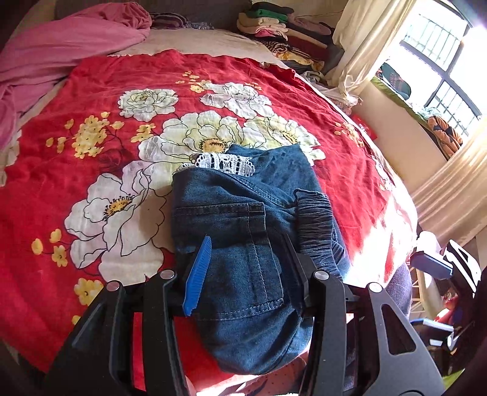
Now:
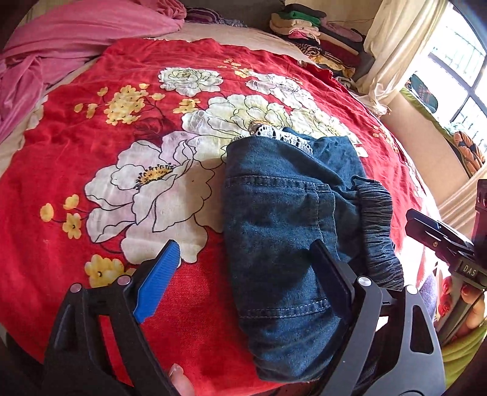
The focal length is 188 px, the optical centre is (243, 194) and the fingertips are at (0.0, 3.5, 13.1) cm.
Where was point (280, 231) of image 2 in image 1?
[217, 250]
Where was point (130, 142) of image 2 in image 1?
[96, 176]
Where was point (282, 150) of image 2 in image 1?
[214, 179]
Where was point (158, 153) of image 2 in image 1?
[119, 185]
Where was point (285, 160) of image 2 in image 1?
[217, 187]
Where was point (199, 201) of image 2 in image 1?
[155, 227]
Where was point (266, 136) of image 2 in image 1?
[201, 166]
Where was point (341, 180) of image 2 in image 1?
[282, 195]
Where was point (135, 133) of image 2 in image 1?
[100, 167]
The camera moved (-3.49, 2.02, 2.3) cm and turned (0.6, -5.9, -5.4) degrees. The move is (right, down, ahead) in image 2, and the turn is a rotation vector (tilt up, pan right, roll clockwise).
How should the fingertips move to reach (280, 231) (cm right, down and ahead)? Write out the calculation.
In image 1: (217, 250)
Lens distortion: small
With the camera's turn undone = (217, 250) rotated by (-0.6, 5.9, 5.4) degrees = (231, 250)
Parallax in x = 231 - 280 = -49 px
Pixels from centre = 231 - 243 = -12 px
Depth = (focal length * move right - pixels from centre * move ahead) / parallax = (188 * (-3.49) - (-12) * 2.3) / (-49) = (-656.12 - (-27.6)) / (-49) = -628.52 / (-49) = 12.8 cm
Right of the camera = (x - centre x) * depth / focal length = (280 - 243) * 12.8 / 188 = 2.5 cm
Down from the camera = (y - centre y) * depth / focal length = (231 - 194) * 12.8 / 188 = 2.5 cm
Offset = (right, down, depth) - fingertips = (2.5, 2.5, 12.8) - (0.0, 3.5, 13.1) = (2.5, -1.0, -0.3) cm
Would the fingertips close on that exact spot? maybe
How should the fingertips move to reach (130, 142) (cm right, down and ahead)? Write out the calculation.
In image 1: (96, 176)
Lens distortion: large, but it mostly cancels out here
With the camera's turn undone = (96, 176) rotated by (-0.6, 5.9, 5.4) degrees = (127, 167)
Parallax in y = 167 - 142 = 25 px
Pixels from centre = 167 - 194 = -27 px
Depth = (focal length * move down - pixels from centre * move ahead) / parallax = (188 * 2.02 - (-27) * 2.3) / 25 = (379.76 - (-62.1)) / 25 = 441.86 / 25 = 17.7 cm
Right of the camera ~ -12.5 cm
Down from the camera ~ -5.8 cm
Offset = (right, down, depth) - fingertips = (-12.5, -5.8, 17.7) - (0.0, 3.5, 13.1) = (-12.5, -9.3, 4.6) cm
Would the fingertips close on that exact spot? no
